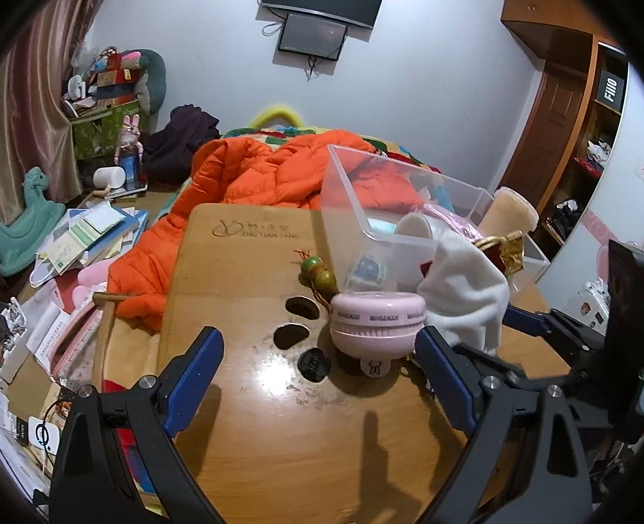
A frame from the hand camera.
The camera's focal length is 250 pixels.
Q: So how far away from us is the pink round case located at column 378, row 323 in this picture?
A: Roughly 13.0 cm.
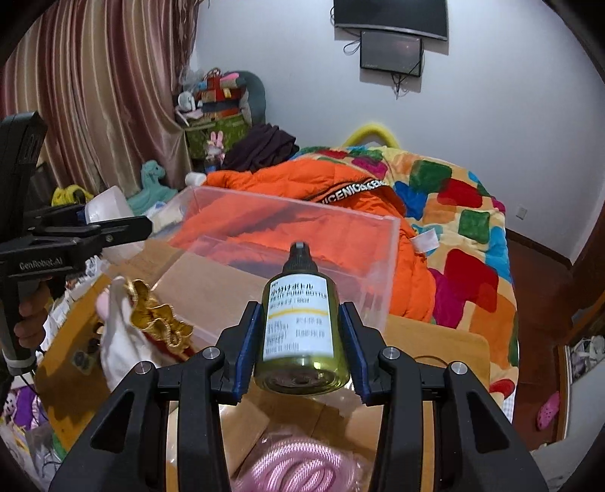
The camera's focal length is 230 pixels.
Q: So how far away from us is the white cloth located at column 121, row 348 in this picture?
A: Roughly 11.2 cm.
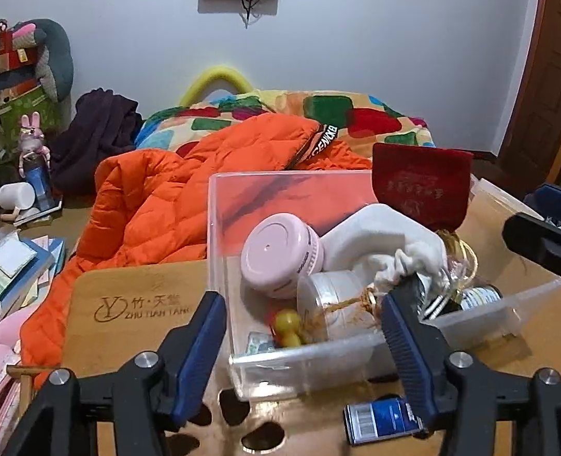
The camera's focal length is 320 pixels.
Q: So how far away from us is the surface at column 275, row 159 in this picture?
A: Roughly 37.6 cm.
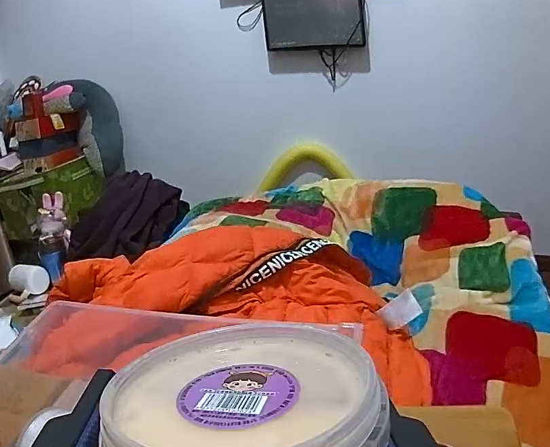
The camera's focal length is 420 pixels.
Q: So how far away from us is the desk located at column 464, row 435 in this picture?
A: Roughly 25.6 cm.
